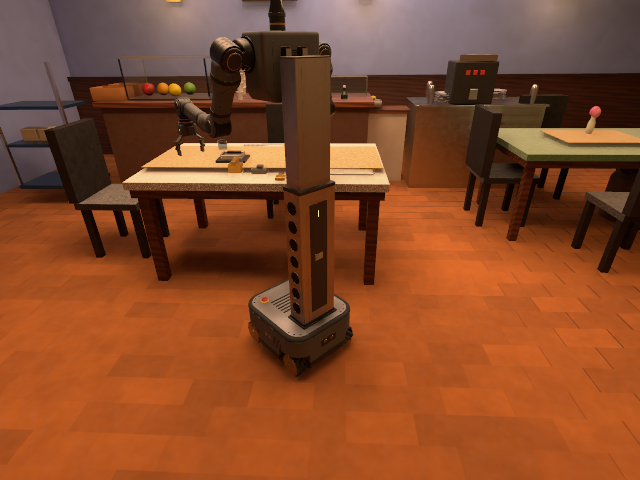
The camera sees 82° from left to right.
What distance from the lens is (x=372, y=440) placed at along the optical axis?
5.084ft

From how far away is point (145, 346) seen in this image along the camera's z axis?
2.046 m

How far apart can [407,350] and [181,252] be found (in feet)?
6.297

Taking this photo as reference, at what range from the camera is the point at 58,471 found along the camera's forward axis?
1449 millimetres

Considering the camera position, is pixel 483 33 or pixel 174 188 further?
pixel 483 33

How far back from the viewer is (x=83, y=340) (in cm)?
209.3

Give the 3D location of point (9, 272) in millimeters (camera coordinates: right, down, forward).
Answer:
(-2285, 239, 2732)

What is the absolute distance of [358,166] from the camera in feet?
7.789

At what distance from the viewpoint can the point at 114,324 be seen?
2211 mm

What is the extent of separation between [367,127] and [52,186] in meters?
3.274

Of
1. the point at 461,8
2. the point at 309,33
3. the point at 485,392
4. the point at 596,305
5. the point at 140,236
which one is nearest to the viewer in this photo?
the point at 309,33

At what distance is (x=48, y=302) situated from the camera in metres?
2.407

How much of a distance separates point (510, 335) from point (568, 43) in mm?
4584

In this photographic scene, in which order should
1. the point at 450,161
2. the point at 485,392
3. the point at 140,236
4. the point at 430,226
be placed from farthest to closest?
the point at 450,161, the point at 430,226, the point at 140,236, the point at 485,392

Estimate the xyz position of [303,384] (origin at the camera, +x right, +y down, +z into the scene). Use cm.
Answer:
(-8.0, 70.3, 180.8)

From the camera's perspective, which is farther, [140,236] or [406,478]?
[140,236]

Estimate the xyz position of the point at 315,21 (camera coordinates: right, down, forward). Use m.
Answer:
(-0.058, -2.820, 4.792)

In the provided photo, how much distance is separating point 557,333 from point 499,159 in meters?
2.470

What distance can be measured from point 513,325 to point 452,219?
4.865 feet

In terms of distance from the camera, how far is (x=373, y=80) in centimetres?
502.0

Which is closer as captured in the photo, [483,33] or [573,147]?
[573,147]

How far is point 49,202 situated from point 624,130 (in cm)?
571.9

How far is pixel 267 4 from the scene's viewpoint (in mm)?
4730
